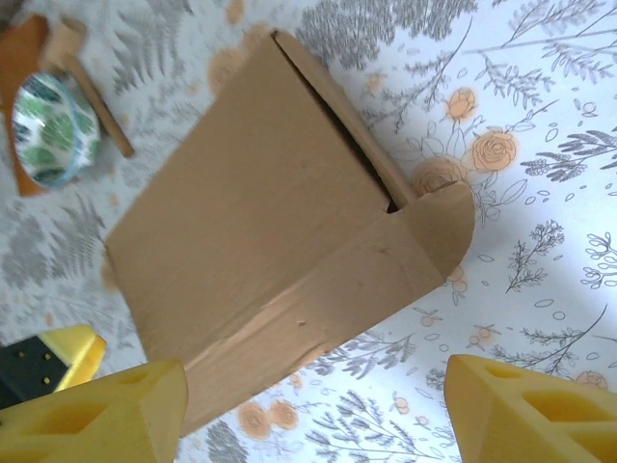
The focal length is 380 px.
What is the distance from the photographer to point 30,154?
0.442 m

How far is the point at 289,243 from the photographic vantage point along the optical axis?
0.845ft

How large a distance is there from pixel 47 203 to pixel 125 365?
253 millimetres

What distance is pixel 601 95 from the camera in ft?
0.725

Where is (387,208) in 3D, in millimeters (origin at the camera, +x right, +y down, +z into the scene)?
(45, -13, 222)

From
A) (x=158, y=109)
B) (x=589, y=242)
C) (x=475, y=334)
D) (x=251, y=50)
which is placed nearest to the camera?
(x=589, y=242)

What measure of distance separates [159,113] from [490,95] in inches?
12.57

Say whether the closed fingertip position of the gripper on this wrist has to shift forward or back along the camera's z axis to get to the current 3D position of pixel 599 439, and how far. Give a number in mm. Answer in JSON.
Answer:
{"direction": "back", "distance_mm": 35}

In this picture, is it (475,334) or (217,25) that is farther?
(217,25)

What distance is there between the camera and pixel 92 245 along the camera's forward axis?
1.580 feet

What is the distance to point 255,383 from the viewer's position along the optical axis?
280 millimetres

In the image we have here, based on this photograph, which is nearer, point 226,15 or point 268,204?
point 268,204

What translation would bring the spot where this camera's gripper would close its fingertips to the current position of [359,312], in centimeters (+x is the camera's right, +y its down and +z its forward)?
(2.8, 1.4, 14.0)

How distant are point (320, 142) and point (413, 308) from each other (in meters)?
0.145

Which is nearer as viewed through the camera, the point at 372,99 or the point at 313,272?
the point at 313,272

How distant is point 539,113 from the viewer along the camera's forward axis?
0.776ft

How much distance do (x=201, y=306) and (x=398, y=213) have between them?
17.9 cm

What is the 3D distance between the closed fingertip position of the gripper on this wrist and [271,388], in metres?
0.298

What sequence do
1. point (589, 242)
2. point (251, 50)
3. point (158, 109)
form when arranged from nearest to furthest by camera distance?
point (589, 242) < point (251, 50) < point (158, 109)

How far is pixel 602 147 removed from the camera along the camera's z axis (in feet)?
0.732

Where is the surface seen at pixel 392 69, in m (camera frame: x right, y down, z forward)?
(0.060, -0.119, 0.278)

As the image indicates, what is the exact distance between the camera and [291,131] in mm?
255

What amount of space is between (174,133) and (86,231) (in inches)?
8.06

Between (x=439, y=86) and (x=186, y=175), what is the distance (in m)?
0.206

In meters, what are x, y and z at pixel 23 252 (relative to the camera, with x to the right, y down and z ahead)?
(-0.440, 0.032, 0.569)

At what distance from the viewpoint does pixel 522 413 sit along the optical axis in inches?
2.50

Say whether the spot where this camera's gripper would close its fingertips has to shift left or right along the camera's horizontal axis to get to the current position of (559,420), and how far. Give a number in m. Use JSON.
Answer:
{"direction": "right", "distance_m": 0.047}
